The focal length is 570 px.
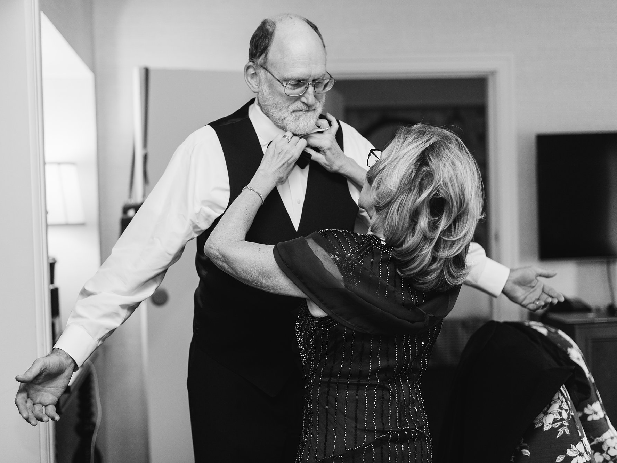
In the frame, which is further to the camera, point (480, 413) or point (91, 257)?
point (91, 257)

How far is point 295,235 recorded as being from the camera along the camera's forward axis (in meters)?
1.39

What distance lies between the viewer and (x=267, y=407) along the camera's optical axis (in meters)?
1.41

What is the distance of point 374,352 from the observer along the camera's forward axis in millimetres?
1087

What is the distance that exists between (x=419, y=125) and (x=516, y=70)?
2.50m

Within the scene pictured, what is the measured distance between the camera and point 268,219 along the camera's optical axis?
1381 mm

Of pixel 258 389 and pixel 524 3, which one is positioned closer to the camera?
pixel 258 389

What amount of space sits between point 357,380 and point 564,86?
9.45 ft

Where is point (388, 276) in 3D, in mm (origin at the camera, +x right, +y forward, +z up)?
(149, 1077, -84)

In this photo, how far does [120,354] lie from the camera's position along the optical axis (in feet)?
10.2

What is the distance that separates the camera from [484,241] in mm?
5904

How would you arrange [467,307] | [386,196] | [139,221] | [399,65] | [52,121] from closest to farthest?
[386,196], [139,221], [52,121], [399,65], [467,307]

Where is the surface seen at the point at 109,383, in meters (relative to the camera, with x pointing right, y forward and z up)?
(-1.09, 3.10, -0.83)

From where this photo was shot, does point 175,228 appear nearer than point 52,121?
Yes

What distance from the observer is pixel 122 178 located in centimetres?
309

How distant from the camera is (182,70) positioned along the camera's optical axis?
9.15 ft

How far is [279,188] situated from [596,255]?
2.52m

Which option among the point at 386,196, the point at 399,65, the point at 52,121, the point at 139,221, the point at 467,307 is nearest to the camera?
the point at 386,196

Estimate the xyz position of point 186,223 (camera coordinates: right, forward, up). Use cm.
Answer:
(-29, 136, 2)

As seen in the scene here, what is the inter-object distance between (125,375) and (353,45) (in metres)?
2.22

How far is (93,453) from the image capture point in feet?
9.49

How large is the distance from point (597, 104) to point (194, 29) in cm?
235

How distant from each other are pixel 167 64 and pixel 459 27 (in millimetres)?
1651
